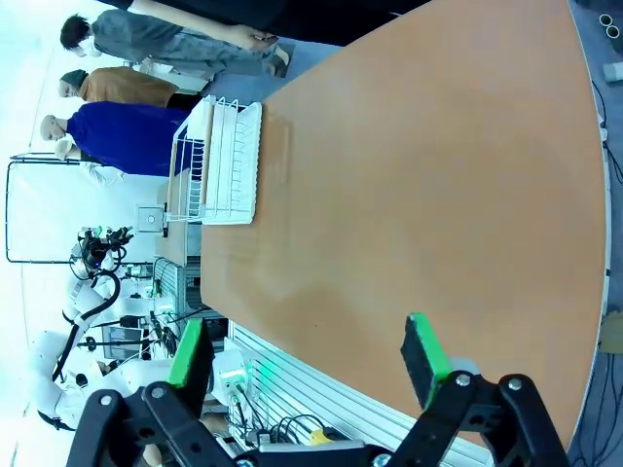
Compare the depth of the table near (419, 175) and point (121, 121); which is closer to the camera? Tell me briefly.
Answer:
The table near (419, 175), it seems.
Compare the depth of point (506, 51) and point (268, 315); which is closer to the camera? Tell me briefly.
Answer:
Point (506, 51), it seems.
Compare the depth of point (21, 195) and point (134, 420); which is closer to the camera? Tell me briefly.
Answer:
Point (134, 420), it seems.
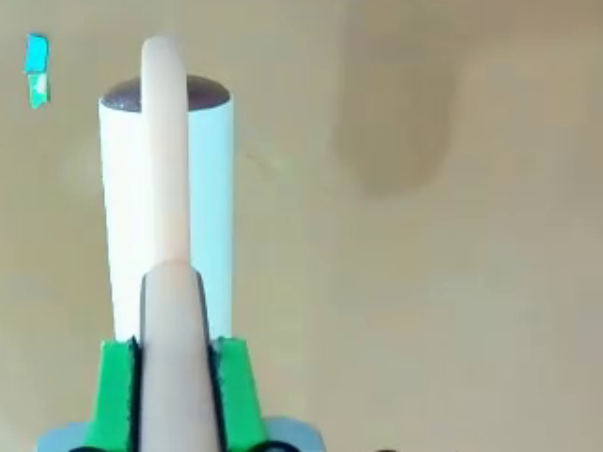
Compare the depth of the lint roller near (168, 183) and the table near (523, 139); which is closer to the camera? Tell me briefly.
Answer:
The lint roller, it seems.
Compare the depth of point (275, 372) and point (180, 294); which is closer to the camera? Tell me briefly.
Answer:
Point (180, 294), it seems.
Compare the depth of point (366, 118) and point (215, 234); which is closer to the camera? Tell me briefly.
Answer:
Point (215, 234), it seems.
